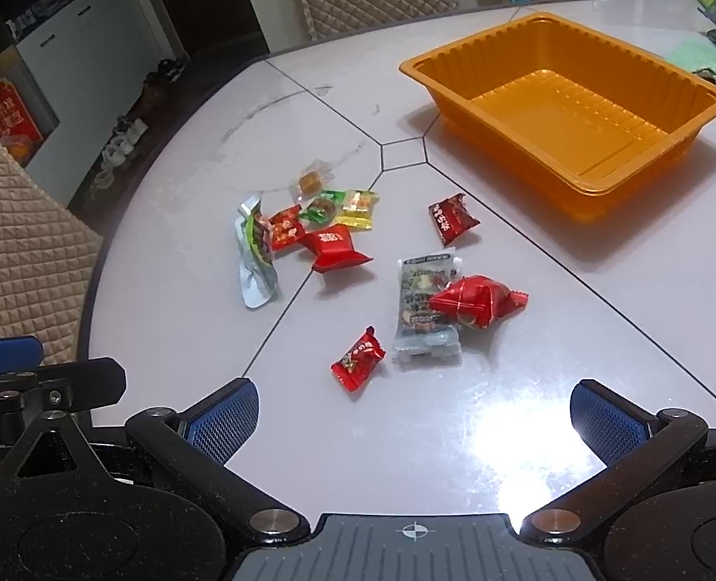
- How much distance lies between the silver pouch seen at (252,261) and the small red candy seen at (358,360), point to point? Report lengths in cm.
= 14.4
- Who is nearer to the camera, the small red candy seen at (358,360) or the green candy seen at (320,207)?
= small red candy
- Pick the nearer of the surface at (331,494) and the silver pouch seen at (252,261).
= surface at (331,494)
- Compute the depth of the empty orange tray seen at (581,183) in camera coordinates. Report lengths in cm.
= 29.6
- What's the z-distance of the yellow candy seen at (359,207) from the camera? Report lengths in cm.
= 42.2
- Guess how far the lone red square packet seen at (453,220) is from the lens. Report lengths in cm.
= 38.3
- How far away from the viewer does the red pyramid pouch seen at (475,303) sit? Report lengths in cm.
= 29.7
